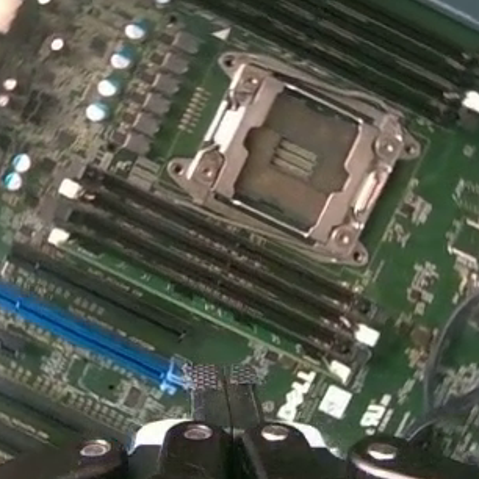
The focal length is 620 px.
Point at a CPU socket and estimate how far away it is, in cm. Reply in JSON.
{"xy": [298, 154], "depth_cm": 29.1}
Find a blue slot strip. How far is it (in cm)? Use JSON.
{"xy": [163, 370], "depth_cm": 28.3}
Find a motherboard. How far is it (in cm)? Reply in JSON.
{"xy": [252, 162], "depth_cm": 28.9}
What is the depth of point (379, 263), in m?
0.292
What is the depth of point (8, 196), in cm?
29.3
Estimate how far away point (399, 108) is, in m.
0.290
